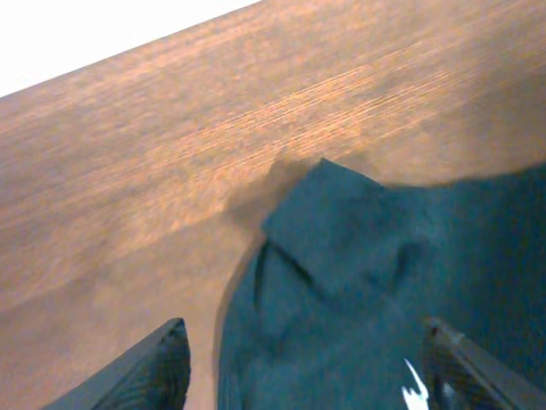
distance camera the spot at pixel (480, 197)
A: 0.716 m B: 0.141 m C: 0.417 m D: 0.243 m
D

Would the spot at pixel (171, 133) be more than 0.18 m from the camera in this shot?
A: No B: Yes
B

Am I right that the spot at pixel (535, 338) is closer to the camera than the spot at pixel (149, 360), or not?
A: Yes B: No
B

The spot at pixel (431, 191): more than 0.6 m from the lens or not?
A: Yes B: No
B

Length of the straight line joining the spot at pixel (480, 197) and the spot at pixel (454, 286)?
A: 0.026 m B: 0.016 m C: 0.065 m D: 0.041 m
C

